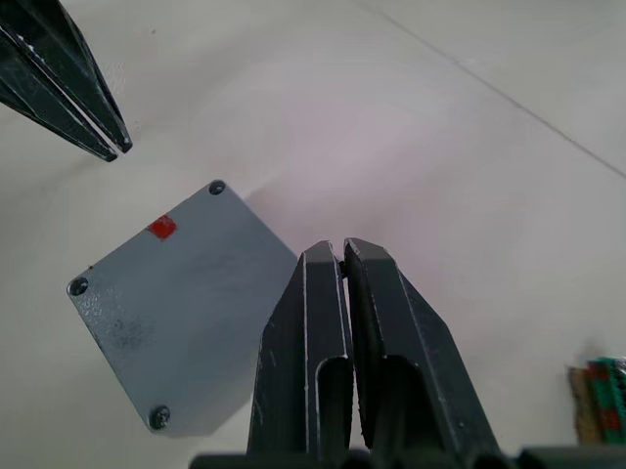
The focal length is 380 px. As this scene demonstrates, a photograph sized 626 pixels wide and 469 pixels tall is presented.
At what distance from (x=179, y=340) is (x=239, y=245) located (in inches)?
1.59

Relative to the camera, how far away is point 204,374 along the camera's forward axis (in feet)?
0.419

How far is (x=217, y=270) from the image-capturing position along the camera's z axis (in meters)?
0.145

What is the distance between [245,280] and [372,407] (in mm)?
85

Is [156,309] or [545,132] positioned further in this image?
[545,132]

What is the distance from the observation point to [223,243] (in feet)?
0.492

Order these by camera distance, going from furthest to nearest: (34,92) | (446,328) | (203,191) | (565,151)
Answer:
1. (565,151)
2. (203,191)
3. (34,92)
4. (446,328)

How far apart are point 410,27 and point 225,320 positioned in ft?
0.885

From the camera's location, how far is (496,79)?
26.1 cm

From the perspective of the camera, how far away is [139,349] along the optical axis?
13.3 centimetres

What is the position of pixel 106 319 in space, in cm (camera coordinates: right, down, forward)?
(-7.6, 3.2, 13.9)

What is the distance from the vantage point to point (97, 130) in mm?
128

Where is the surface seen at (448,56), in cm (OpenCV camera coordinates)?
(9.8, -12.8, 27.6)

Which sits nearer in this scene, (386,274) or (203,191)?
(386,274)

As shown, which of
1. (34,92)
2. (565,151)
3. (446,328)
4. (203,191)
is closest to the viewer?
(446,328)

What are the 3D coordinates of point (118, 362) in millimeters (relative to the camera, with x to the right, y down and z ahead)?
(-67, 45, 132)

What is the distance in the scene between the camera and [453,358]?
63mm

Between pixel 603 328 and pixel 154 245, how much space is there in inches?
8.03

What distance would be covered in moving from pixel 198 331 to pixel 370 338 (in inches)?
3.39

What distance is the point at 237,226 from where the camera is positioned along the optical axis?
15.4 cm

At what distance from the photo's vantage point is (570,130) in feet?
0.772

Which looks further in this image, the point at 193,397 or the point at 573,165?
the point at 573,165

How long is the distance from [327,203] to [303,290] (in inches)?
5.92
